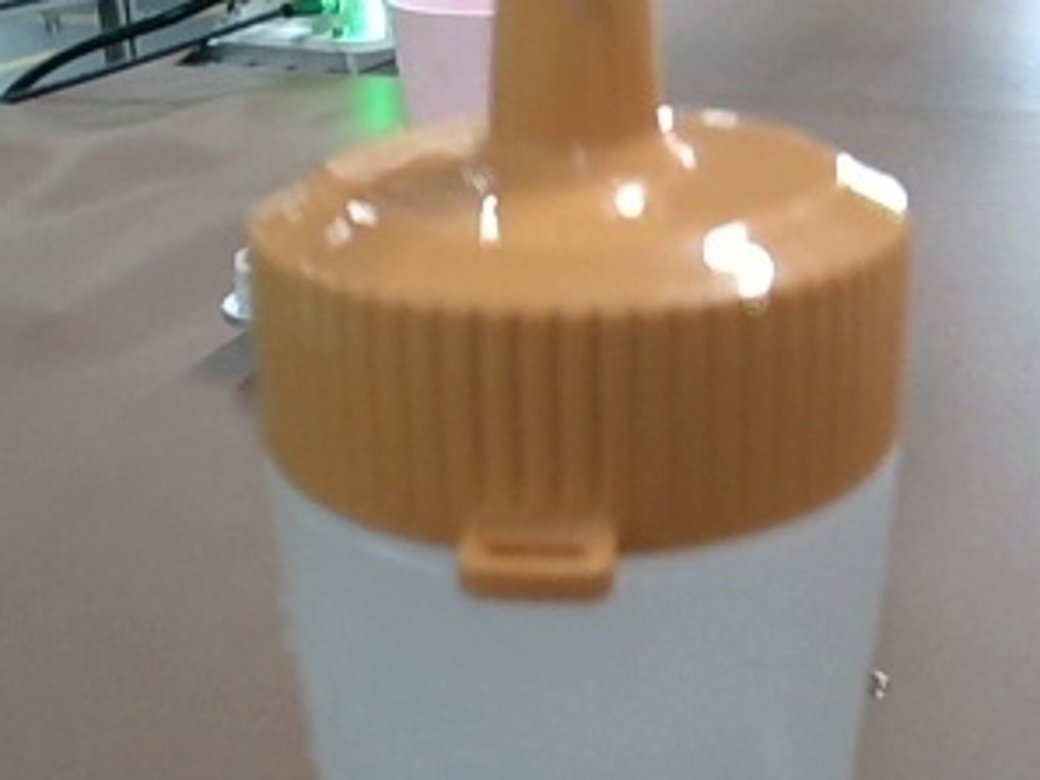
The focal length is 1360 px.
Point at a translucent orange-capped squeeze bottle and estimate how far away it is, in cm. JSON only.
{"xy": [583, 330], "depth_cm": 8.8}
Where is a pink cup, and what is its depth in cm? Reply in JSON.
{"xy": [442, 22], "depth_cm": 44.3}
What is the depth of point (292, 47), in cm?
100.9
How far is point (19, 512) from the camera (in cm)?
38.8
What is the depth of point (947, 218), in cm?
63.3
